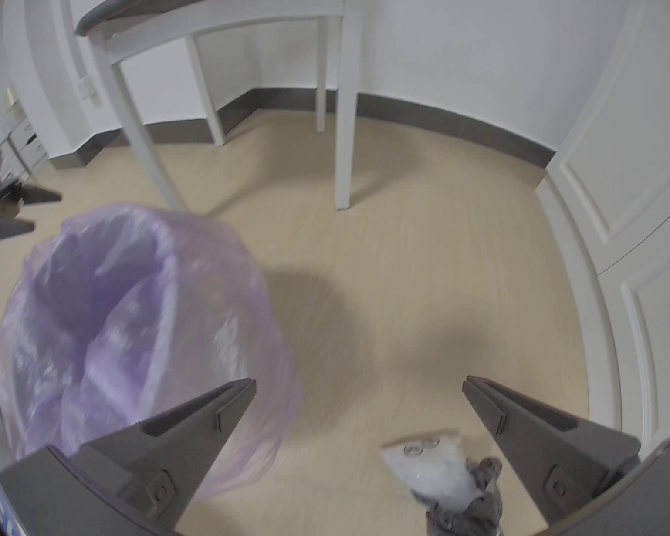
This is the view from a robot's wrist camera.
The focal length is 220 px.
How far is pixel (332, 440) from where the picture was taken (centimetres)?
Roughly 25.9cm.
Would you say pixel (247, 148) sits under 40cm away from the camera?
No.
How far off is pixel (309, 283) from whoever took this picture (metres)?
Roughly 0.385m.
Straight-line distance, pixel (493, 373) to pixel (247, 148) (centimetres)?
Roughly 81.8cm.
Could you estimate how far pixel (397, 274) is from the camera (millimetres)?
Roughly 393mm.
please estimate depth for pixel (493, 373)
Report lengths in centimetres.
Roughly 29.2cm.
